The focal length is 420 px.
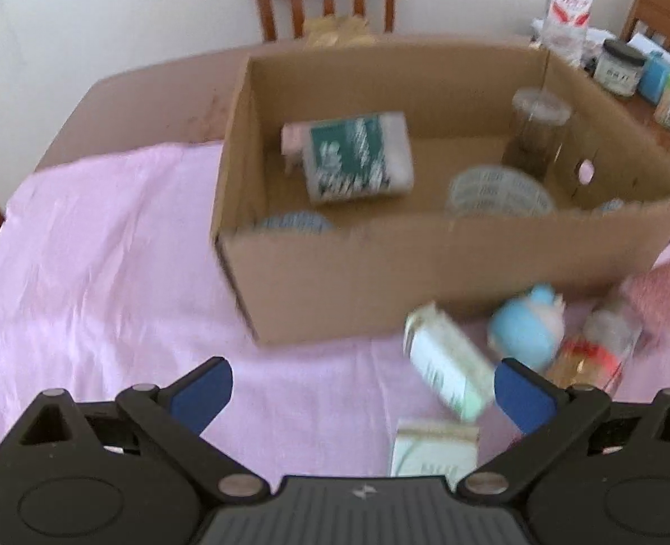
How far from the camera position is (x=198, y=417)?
0.114 metres

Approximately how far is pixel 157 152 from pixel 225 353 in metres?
0.255

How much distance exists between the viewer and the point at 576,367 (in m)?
0.195

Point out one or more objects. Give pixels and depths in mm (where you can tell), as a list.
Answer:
- water bottle [567,3]
- pink cloth [89,289]: 290 mm
- grey sock [292,221]
- nut jar [592,351]: 197 mm
- open cardboard box [423,273]: 203 mm
- green-labelled medical tub [354,155]: 304 mm

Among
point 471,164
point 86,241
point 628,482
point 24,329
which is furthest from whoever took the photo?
point 471,164

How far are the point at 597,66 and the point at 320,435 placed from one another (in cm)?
61.4

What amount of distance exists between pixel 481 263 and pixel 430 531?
0.170 m

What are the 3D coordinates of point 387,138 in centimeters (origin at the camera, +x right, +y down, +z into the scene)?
(3.9, -10.2, 30.6)

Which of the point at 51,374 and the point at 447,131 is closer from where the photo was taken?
the point at 51,374

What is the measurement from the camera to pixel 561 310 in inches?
8.75

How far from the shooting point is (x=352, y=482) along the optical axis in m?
0.061

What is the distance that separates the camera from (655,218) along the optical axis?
0.619ft

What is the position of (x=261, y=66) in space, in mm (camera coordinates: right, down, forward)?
(-63, -169, 313)

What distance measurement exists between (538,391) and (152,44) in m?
1.250

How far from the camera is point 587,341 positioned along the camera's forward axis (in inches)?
8.00

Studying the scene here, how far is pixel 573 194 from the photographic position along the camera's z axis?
0.330 meters

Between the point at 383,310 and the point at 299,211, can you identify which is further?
the point at 299,211

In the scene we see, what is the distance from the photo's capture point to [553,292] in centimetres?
23.8
